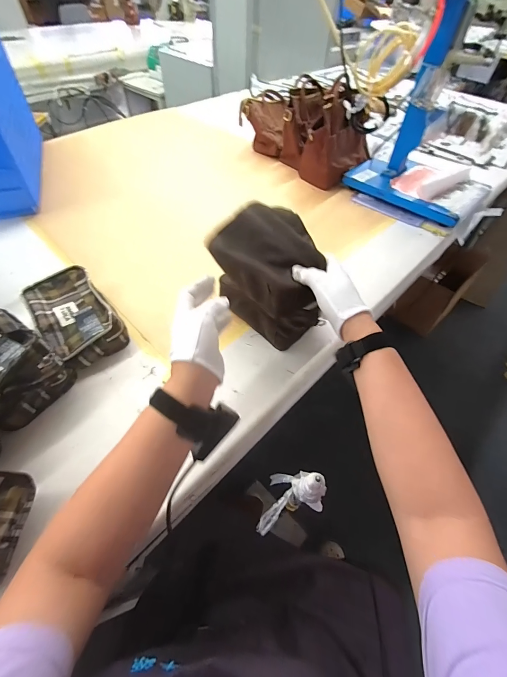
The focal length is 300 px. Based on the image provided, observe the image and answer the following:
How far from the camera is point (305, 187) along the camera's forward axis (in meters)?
0.954

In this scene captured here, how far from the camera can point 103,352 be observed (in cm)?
52.2

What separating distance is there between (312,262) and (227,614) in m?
0.543

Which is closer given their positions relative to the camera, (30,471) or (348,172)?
(30,471)

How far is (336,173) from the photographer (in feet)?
3.093

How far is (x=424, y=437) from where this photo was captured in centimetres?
31.0

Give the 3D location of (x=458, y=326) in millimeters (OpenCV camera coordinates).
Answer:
(1124, -64, 1646)

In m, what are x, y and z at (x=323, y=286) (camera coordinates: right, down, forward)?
(0.093, -0.069, 0.399)

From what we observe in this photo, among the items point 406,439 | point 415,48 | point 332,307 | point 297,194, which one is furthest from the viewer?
point 297,194

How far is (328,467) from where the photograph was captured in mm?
1109

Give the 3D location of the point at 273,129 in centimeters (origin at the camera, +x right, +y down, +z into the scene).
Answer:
(7.0, -72.3, 104.0)

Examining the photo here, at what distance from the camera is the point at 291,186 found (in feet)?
3.154

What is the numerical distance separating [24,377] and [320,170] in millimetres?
922

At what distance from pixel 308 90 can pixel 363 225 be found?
53.3 centimetres

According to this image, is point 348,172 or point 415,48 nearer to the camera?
point 415,48

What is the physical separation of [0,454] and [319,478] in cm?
43.9

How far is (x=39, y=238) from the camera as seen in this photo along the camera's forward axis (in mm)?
779

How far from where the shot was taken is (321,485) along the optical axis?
1.094 ft

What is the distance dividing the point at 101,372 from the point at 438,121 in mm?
991

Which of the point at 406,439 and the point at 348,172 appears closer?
the point at 406,439

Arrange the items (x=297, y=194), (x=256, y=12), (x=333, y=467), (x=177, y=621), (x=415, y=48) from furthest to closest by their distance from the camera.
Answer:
(x=256, y=12)
(x=333, y=467)
(x=297, y=194)
(x=415, y=48)
(x=177, y=621)

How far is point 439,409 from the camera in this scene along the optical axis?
1487mm

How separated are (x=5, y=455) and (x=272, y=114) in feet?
4.020
